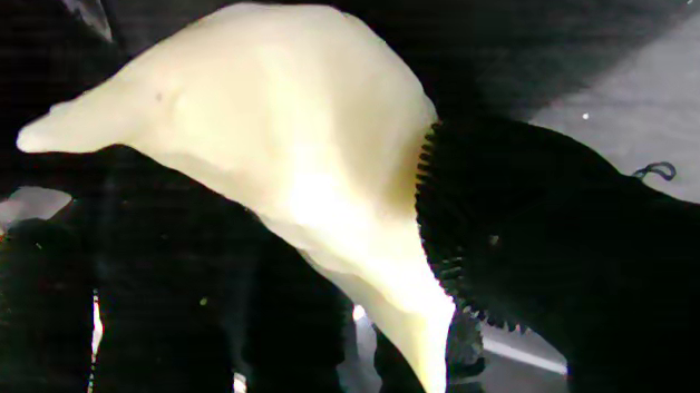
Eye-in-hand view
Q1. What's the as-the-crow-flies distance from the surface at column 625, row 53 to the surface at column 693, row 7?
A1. Around 9 millimetres.

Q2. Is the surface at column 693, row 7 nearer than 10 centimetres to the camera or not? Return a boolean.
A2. true

